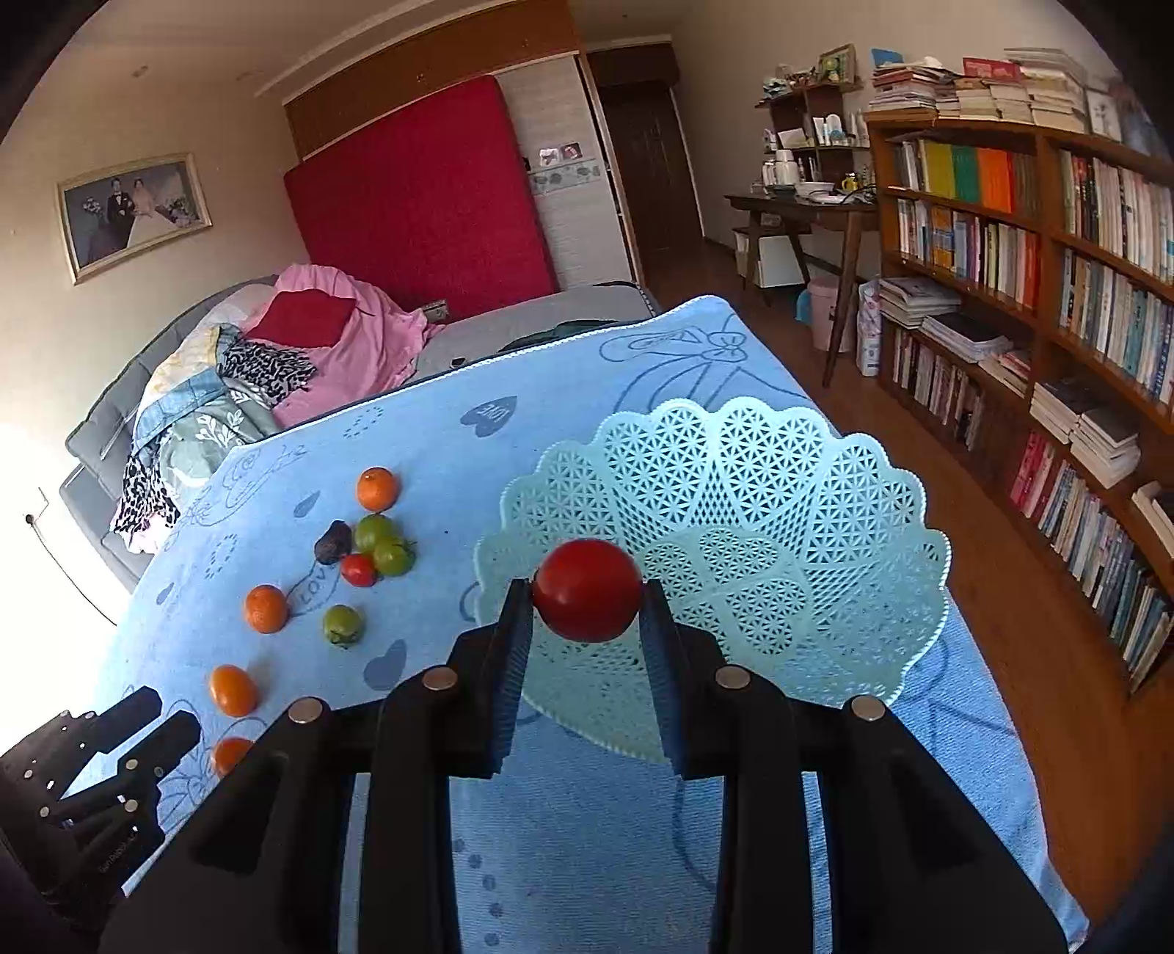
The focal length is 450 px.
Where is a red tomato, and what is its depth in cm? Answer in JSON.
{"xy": [588, 584], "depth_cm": 11.4}
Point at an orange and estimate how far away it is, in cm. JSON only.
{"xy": [266, 610], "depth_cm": 27.5}
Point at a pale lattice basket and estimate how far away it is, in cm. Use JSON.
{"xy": [784, 538], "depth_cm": 24.4}
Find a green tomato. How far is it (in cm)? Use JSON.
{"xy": [340, 621], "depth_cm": 25.6}
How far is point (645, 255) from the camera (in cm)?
452.4
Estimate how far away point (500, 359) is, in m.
0.583
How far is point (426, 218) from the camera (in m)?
2.630
